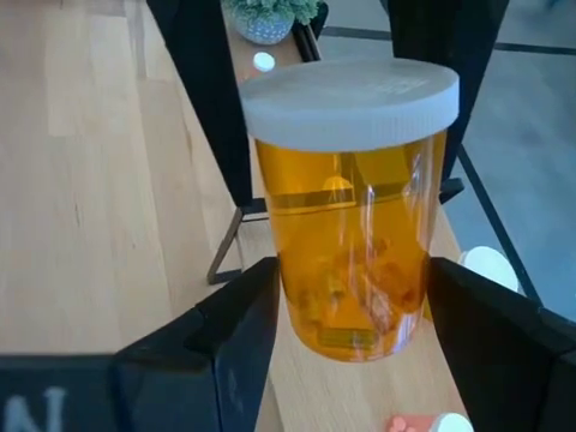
From the camera's point of view, is the spot at [94, 155] more than 20cm away? Answer yes or no. Yes.
Now determine: the large orange bottle at [353, 234] or the spot at [540, 256], which is farther from the camera? Reply in plain English. The spot at [540, 256].
Please tell me the depth of the spot at [492, 76] as seen from the camera. Reply in plain English. The spot at [492, 76] sits about 224.9cm away.
